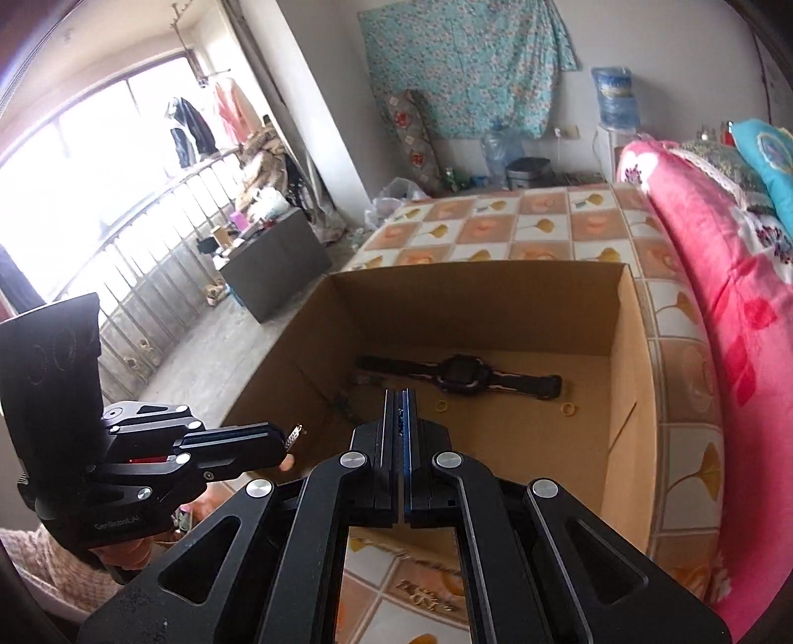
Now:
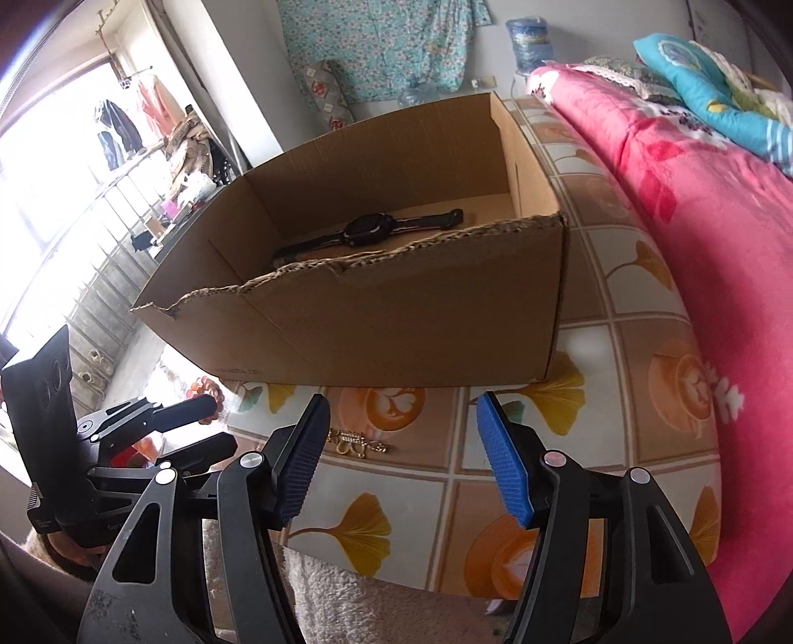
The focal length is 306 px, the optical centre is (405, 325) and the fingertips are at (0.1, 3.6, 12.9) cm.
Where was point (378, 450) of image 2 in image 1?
[445, 609]
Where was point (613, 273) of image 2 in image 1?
[675, 486]
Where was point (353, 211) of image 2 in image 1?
[446, 337]
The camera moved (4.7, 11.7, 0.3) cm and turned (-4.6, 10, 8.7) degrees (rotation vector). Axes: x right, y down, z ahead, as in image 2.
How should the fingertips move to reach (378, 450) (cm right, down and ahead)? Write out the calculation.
In image 1: (445, 609)
Lens distortion: too large to triangulate
Depth by eye ≈ 16.7 cm
Right of the camera ≈ -1.6 cm
Down from the camera ≈ 7.3 cm
From the fingertips = (right, down, depth) − fingertips = (-1.6, 7.3, 16.7) − (0.1, 3.6, 12.9) = (-1.7, 3.7, 3.8) cm
Between the fingers? no
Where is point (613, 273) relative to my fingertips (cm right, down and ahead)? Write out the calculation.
In image 1: (675, 486)
Lens distortion: too large to triangulate
Depth by eye ≈ 17.9 cm
Right of the camera ≈ 14.9 cm
Down from the camera ≈ -3.7 cm
From the fingertips = (right, down, depth) − fingertips = (14.9, -3.7, 17.9) − (0.1, 3.6, 12.9) = (14.8, -7.3, 5.0) cm
Between the fingers? no
